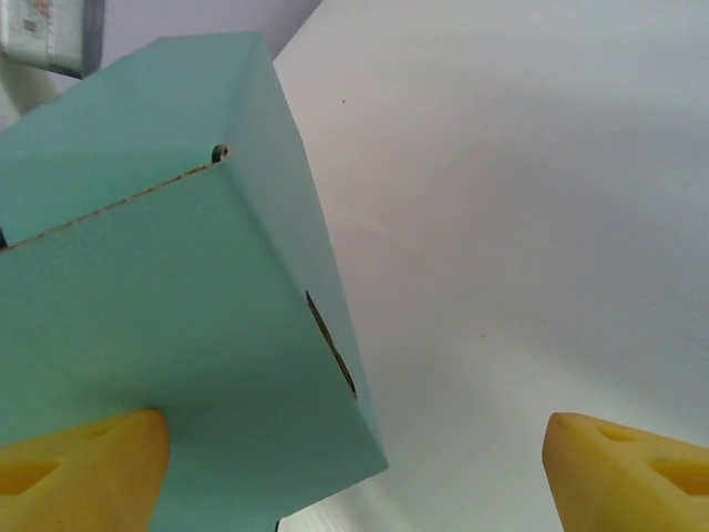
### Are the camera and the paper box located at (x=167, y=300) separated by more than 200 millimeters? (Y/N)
N

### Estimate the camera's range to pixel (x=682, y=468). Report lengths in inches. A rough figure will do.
It's about 3 inches away.

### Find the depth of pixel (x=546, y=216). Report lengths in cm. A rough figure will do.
Close to 28 centimeters.

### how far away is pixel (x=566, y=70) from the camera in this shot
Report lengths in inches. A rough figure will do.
About 13 inches from the camera.

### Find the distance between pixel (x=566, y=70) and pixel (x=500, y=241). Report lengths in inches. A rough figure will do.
Somewhere around 6 inches.

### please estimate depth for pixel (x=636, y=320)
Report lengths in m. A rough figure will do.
Its depth is about 0.22 meters.

